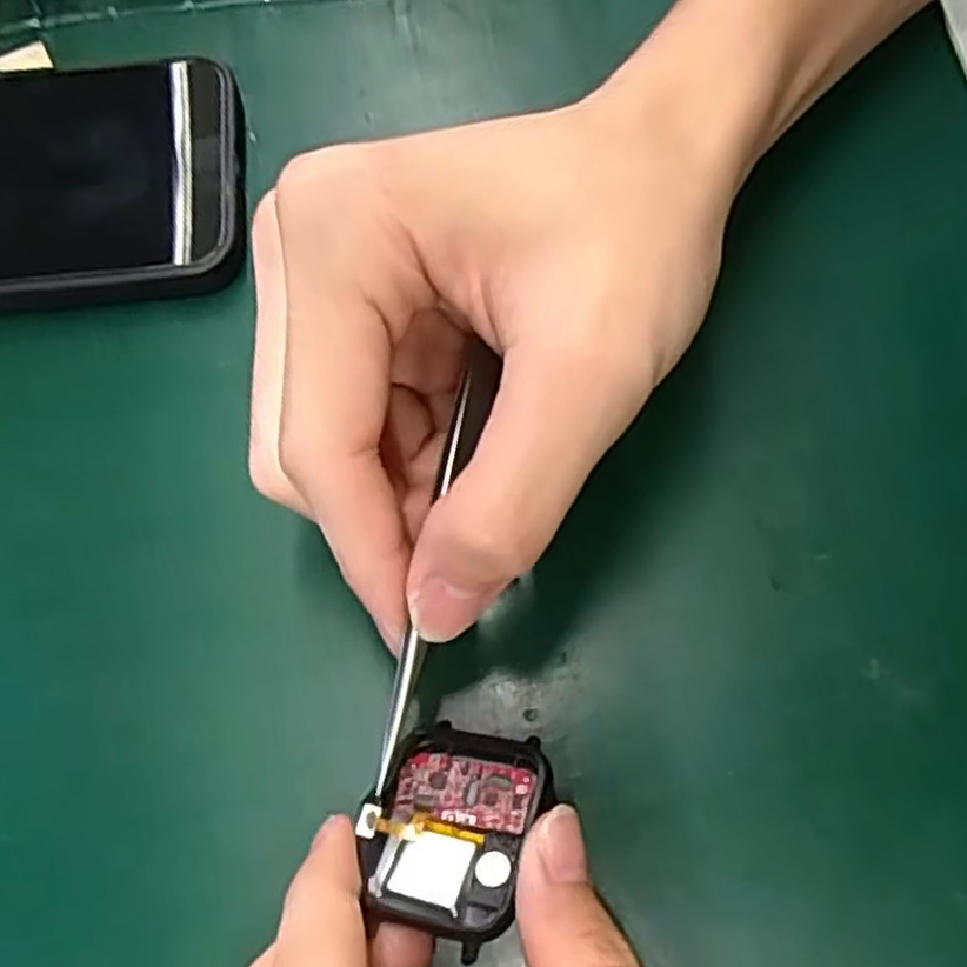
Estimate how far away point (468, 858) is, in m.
0.194
